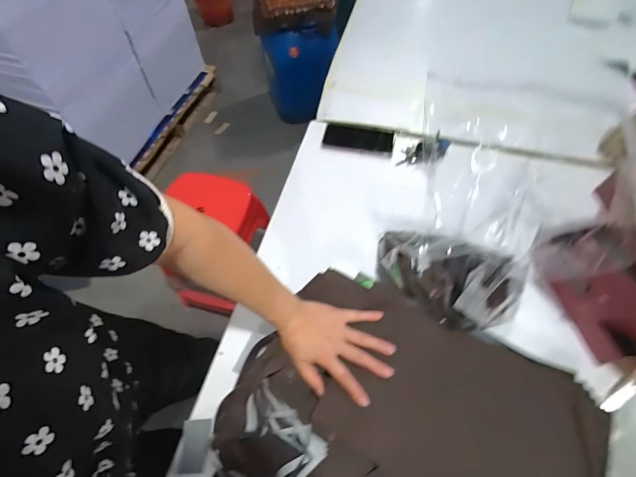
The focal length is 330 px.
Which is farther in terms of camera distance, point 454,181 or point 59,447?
point 454,181

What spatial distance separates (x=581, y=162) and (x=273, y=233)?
71.0 cm

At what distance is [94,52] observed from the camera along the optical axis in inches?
53.15

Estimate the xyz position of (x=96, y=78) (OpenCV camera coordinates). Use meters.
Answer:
(-0.943, -0.681, 1.419)

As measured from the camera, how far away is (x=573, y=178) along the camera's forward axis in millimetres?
737

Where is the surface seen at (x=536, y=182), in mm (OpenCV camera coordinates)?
(495, -127, 754)

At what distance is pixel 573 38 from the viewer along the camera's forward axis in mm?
1124

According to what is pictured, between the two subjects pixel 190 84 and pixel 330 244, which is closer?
pixel 330 244

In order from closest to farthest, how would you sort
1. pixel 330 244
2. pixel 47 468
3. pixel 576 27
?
pixel 47 468
pixel 330 244
pixel 576 27

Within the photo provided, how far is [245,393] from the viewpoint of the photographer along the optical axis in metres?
0.488

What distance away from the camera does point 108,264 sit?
0.832 ft

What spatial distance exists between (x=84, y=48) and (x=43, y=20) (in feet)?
0.458

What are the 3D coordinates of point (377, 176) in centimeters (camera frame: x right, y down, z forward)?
(13.4, -14.2, 75.7)

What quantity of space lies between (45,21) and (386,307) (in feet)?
5.114

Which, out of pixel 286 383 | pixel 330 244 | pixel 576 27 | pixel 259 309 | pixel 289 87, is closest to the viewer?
pixel 259 309

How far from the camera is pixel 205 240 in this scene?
35.6 cm

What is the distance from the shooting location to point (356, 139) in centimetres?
79.8

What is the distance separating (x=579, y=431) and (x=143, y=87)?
6.222ft

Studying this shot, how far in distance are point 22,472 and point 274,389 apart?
340mm

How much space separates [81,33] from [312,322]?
4.942 ft

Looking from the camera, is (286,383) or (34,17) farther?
(34,17)

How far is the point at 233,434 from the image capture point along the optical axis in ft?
1.504

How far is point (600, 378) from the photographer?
0.529m
